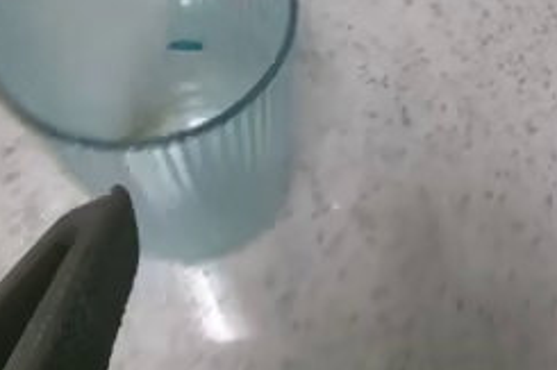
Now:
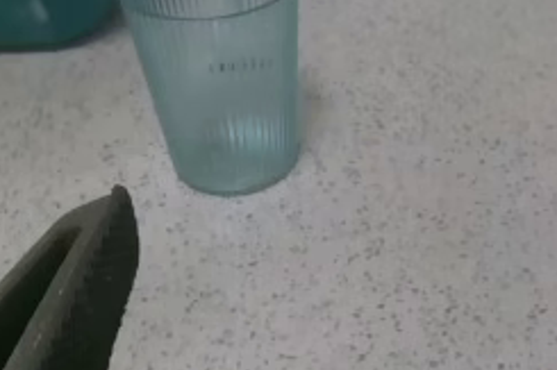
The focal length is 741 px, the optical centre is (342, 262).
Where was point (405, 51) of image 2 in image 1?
out of view
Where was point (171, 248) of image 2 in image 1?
[117, 359]
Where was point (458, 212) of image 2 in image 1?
[513, 299]
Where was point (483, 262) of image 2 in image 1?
out of view
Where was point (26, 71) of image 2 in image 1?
out of view
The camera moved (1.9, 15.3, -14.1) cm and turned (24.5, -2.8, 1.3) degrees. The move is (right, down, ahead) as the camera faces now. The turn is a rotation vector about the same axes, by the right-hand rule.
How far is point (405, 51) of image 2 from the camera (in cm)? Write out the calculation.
Same point in image 1: out of view, so can't triangulate
Estimated depth ≈ 50.1 cm
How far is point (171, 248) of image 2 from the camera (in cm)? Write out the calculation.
Same point in image 1: (117, 359)
Lens distortion: small
With the camera's turn undone = (117, 359) rotated by (-24.5, 2.8, -1.3) degrees = (129, 726)
Disparity in y = 726 - 248 = 478 px
Pixels from centre = 726 - 262 = 464 px
Depth = (focal length · move down - pixels from centre · move ahead) / disparity = (741 · 15.3 - 464 · (-14.1)) / 478 = (11337.3 - (-6542.4)) / 478 = 17879.7 / 478 = 37.4 cm
